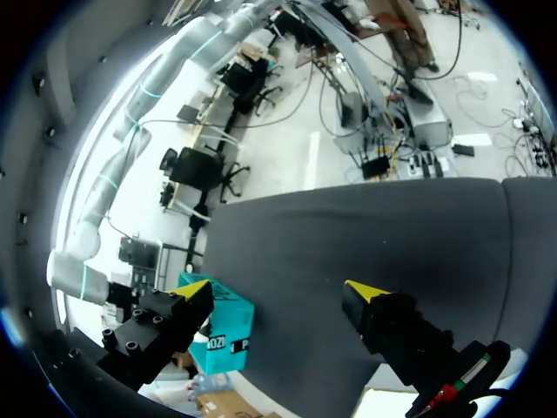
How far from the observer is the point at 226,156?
10.409ft

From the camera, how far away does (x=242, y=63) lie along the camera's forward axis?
256.3 centimetres

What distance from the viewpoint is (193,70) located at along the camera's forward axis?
283.0cm

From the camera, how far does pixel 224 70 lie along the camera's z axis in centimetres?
242.4

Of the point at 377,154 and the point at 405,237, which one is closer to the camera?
the point at 405,237

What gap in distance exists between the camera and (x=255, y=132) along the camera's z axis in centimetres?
267.1

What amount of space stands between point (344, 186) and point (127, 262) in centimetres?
278.5

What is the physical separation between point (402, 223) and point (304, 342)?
0.379m

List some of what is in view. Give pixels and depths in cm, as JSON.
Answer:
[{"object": "teal shoebox", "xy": [222, 326], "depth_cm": 46.2}, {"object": "table", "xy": [374, 226], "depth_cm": 37.3}]

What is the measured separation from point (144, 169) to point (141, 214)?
75.6 centimetres

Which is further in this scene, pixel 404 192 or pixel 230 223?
pixel 230 223

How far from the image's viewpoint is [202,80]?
301.0 cm

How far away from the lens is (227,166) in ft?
9.874

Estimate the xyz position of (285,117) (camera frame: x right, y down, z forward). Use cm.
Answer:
(7.7, -124.2, 215.8)

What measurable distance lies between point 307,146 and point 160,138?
261.1cm

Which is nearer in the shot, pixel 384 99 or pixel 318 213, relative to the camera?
pixel 318 213

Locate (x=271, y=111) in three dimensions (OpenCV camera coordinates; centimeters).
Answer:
(-12.5, -158.9, 255.7)

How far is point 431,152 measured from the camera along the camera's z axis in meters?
0.751
